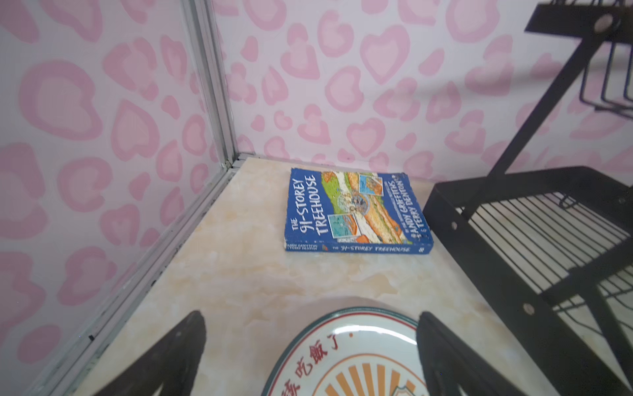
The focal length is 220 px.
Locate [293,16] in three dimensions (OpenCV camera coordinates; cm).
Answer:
(-2.2, -26.5, 34.6)

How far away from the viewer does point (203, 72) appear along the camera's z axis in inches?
15.44

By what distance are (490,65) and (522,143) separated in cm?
21.8

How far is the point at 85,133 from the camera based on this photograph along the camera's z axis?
9.61 inches

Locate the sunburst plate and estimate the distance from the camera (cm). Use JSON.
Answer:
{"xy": [359, 349], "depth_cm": 21.1}

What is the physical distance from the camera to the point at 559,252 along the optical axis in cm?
30.6

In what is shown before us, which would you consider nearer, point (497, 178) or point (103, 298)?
point (497, 178)

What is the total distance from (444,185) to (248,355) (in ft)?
1.000

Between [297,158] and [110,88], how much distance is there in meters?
0.316

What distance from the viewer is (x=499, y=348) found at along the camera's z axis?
0.223 meters

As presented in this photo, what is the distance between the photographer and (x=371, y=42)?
0.346m

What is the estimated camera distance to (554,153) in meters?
0.384

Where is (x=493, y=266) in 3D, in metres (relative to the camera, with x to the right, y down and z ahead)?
(0.187, 0.064, 0.222)

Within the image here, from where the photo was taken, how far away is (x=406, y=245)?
29.0 centimetres

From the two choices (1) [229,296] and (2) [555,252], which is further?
(2) [555,252]

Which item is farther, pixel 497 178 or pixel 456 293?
pixel 456 293

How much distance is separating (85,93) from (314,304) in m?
0.330

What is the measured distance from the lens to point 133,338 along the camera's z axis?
0.722 ft
